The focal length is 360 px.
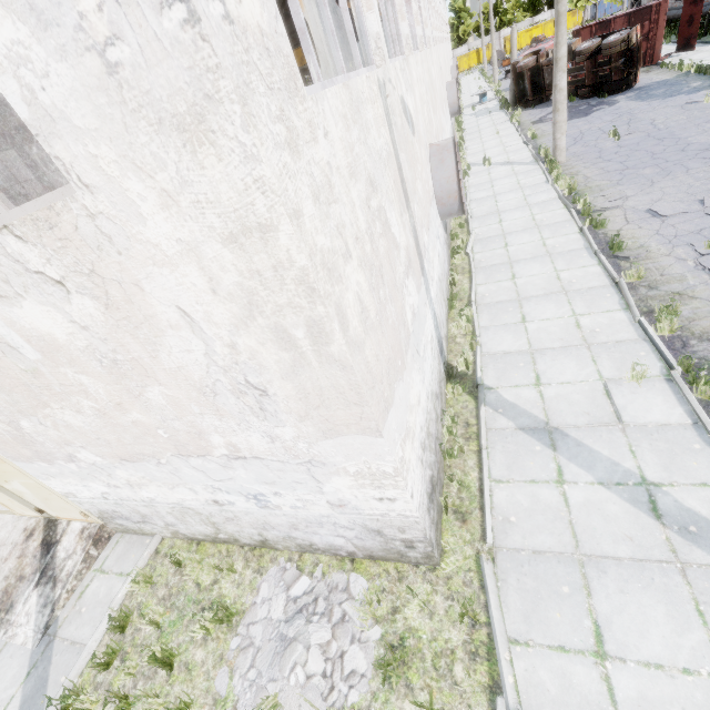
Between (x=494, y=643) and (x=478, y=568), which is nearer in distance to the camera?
(x=494, y=643)

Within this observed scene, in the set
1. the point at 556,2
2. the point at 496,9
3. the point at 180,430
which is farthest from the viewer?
the point at 496,9

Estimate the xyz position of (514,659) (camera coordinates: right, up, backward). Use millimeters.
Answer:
(1760, -3368, -3926)

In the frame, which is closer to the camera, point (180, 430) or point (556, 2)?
point (180, 430)

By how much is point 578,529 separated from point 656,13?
107 ft

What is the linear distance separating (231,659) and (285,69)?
258 inches

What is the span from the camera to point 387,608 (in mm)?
4680

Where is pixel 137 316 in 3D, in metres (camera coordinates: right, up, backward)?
(-1.74, 0.30, -2.83)

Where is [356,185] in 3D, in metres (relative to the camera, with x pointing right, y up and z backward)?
(0.02, 1.55, -3.25)

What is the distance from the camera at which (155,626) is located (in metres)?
5.37

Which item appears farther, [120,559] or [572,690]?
[120,559]

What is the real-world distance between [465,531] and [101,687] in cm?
563

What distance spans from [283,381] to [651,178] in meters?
14.4

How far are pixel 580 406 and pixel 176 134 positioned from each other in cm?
660

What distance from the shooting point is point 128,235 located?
2330mm

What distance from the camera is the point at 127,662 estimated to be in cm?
497

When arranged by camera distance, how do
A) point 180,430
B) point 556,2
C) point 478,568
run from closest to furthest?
point 180,430 → point 478,568 → point 556,2

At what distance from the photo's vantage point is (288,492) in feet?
14.2

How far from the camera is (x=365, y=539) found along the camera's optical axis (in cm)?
478

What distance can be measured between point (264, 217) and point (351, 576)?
506 cm

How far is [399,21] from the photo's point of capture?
7.85 metres

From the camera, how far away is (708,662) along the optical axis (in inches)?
137

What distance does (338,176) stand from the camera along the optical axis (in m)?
2.85
